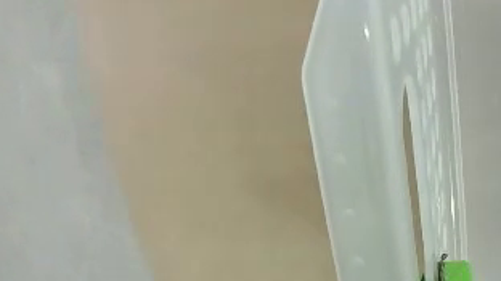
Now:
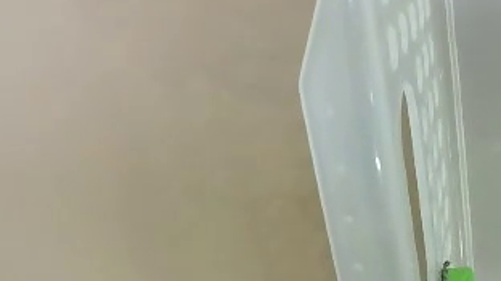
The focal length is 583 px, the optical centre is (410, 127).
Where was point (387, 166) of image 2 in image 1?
moved
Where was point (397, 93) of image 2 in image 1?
moved
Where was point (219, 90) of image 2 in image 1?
out of view
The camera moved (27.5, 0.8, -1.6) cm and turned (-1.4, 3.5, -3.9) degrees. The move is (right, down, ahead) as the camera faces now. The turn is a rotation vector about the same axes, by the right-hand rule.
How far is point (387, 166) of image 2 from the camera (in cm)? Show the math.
In image 1: it moved, so can't triangulate
Depth by eye ≈ 9.5 cm
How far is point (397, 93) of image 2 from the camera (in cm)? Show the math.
In image 1: it moved, so can't triangulate
Depth by eye ≈ 10.3 cm
